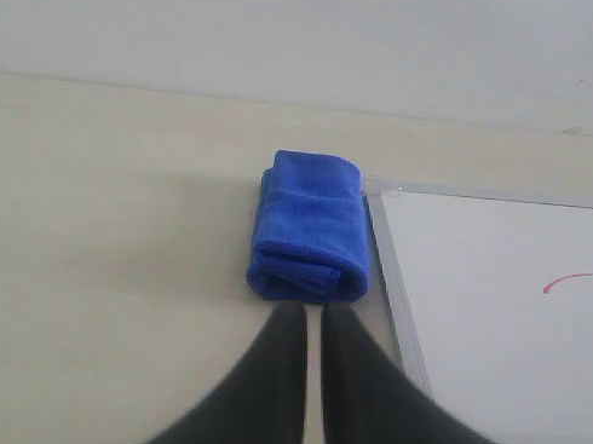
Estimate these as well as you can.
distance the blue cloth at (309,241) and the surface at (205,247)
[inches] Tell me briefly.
Straight line: 3.5 in.
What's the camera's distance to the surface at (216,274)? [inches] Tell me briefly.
Depth: 16.5 in.
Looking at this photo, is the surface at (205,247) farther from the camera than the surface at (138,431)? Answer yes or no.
Yes
